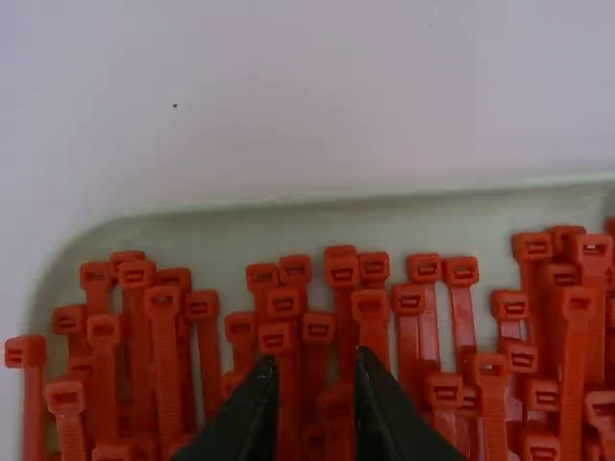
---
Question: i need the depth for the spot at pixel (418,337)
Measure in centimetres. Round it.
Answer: Approx. 11 cm

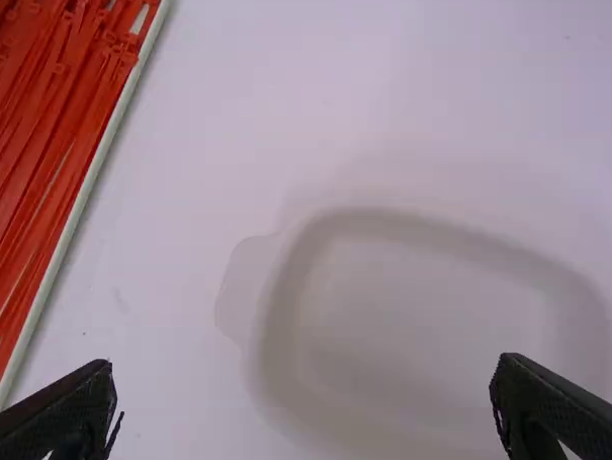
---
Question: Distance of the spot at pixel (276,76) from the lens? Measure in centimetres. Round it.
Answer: Approx. 29 cm

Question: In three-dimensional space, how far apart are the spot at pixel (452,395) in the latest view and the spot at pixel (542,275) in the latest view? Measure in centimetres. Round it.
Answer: Approx. 9 cm

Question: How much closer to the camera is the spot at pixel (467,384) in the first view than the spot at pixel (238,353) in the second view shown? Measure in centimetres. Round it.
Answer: 15 cm

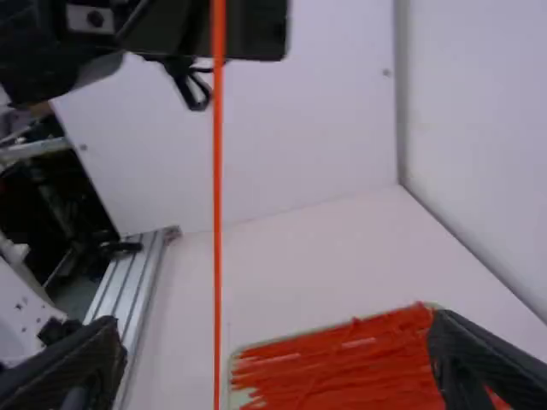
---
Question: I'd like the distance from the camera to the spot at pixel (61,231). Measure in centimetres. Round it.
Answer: Approx. 207 cm

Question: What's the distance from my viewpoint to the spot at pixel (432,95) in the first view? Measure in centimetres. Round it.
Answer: Approx. 12 cm

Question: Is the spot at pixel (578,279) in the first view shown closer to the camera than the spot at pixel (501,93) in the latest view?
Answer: Yes

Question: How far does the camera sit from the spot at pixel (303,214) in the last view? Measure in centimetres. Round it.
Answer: Approx. 90 cm

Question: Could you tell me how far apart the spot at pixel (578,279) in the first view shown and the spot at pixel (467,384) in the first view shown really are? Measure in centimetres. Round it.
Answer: Approx. 4 cm

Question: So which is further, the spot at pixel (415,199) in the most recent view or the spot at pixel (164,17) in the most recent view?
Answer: The spot at pixel (415,199) in the most recent view

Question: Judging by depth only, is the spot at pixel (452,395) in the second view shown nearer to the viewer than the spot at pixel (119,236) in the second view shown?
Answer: Yes

